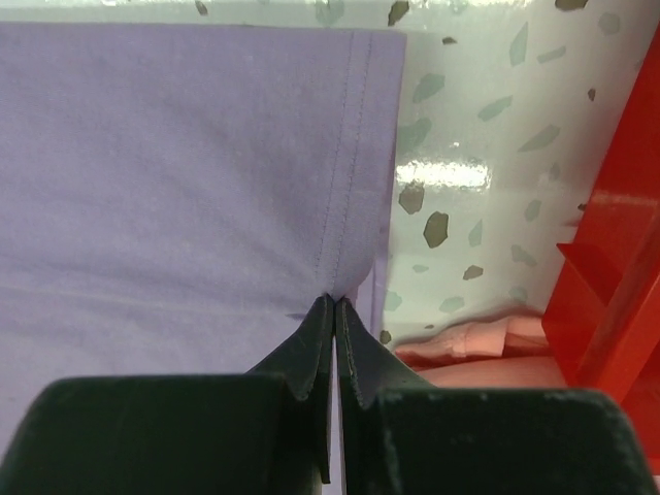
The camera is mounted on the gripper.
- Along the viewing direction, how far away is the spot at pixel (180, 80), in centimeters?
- ~16.0 centimeters
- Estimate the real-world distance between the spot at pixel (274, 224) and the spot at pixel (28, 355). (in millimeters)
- ~195 millimeters
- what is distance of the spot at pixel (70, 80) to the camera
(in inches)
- ~6.5 inches
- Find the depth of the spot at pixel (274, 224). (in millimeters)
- ~196 millimeters
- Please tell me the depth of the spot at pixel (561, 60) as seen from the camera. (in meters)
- ~0.162 meters
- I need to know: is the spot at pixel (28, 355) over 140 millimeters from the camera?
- yes
